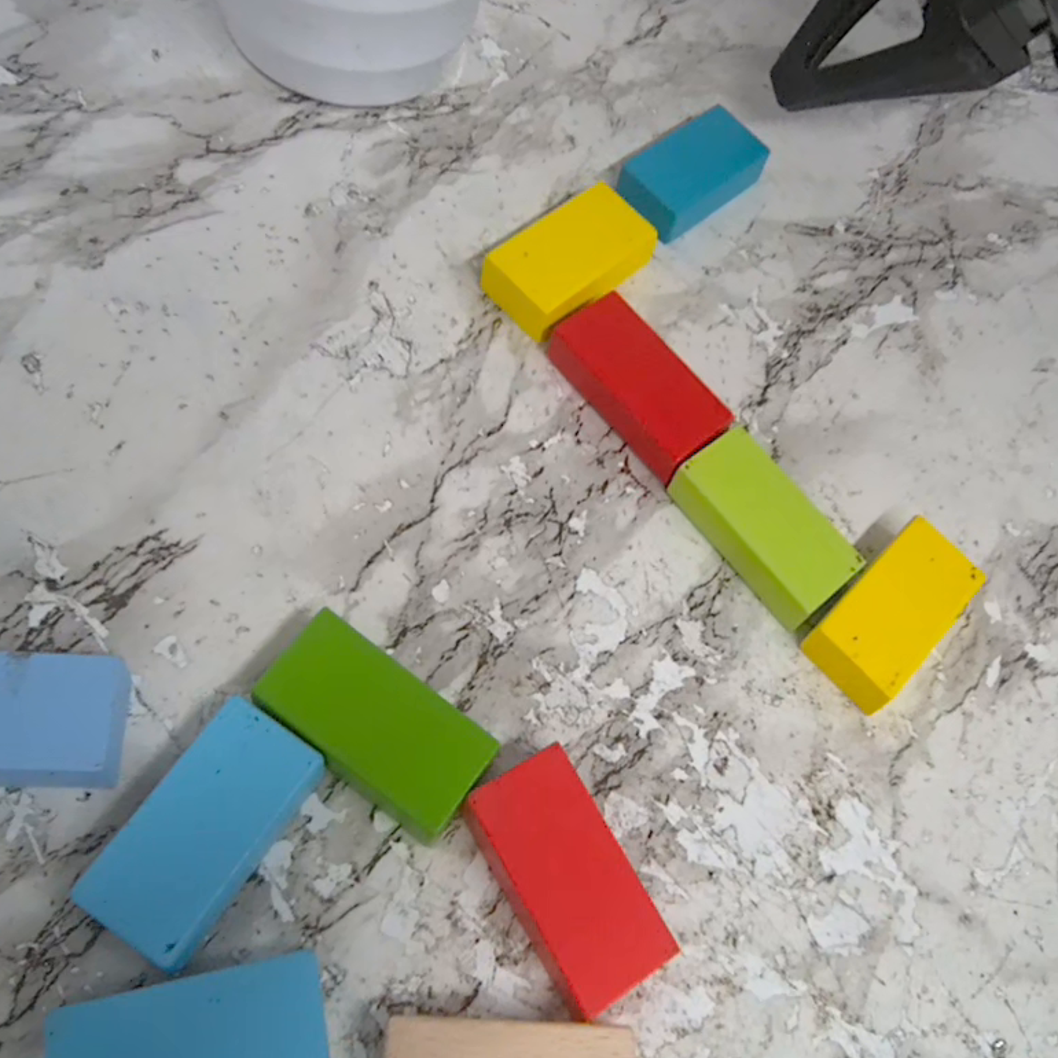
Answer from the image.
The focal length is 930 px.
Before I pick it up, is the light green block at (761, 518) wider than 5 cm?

nope

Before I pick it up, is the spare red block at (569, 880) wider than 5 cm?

nope

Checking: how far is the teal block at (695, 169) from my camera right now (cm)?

I'd estimate 35.2 cm.

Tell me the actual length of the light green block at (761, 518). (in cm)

6.0 cm, roughly.

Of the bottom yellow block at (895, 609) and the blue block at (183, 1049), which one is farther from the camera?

It's the bottom yellow block.

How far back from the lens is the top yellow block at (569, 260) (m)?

0.319 m from the camera.

